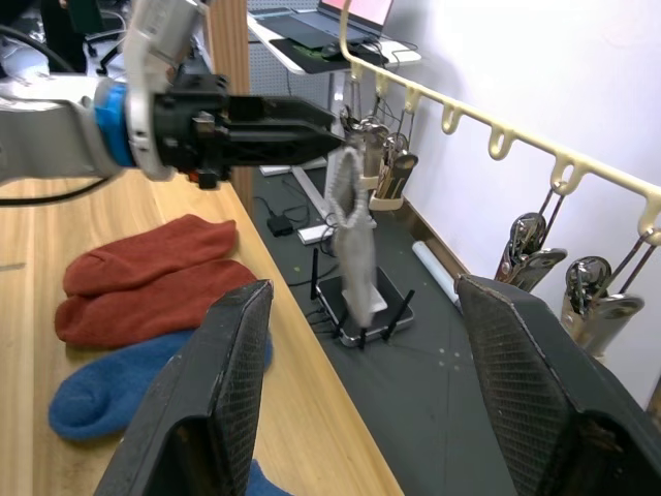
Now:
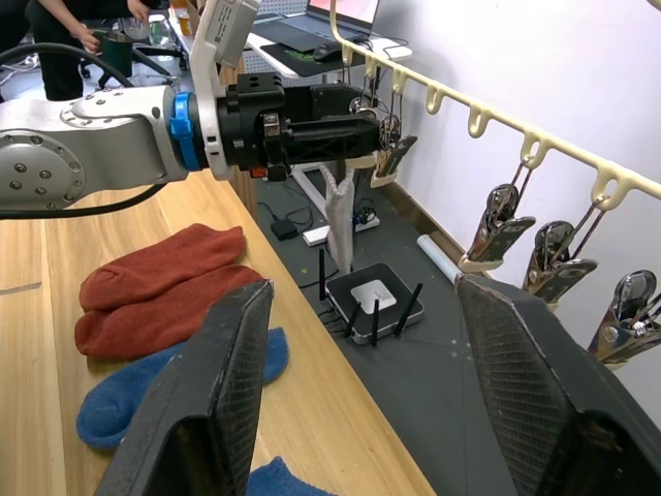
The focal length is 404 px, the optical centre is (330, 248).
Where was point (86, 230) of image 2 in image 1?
[75, 213]
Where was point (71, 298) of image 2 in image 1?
[54, 281]
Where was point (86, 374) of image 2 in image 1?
[63, 361]
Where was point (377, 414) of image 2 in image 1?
[358, 422]
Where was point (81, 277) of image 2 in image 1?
[66, 261]
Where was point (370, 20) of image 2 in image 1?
[381, 22]
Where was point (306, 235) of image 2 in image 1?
[301, 233]
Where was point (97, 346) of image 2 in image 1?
[77, 333]
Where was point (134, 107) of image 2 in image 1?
moved
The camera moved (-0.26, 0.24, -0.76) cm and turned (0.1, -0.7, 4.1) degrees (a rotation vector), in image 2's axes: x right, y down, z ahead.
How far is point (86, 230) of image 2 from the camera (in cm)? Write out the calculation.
In image 1: (75, 213)
Lens distortion: small
With the camera's turn undone = (75, 213) rotated by (-0.1, 0.7, -4.1) degrees = (80, 232)
Shift in x = 80 − 86 = -6 px, too small to triangulate
Depth ≈ 53.5 cm
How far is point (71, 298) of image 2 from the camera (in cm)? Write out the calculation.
In image 1: (54, 281)
Lens distortion: small
With the camera's turn undone = (54, 281) rotated by (-0.1, 0.7, -4.1) degrees = (64, 301)
Shift in x = 64 − 71 = -7 px, too small to triangulate
Depth ≈ 44.6 cm
